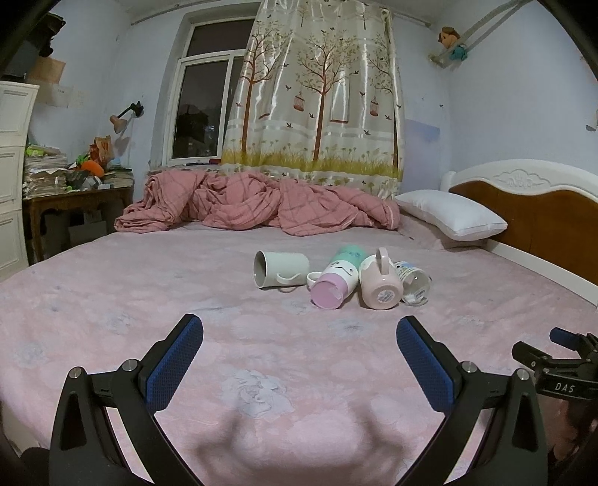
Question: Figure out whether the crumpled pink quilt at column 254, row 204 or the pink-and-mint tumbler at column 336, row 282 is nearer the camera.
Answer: The pink-and-mint tumbler.

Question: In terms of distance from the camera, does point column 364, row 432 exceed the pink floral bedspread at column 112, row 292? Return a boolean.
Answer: False

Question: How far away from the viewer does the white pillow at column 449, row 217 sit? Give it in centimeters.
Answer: 89.3 centimeters.

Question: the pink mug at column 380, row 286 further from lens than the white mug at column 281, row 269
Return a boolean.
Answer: False

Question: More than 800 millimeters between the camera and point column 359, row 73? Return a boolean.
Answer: True

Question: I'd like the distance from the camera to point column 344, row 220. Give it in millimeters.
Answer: 1228 millimeters.

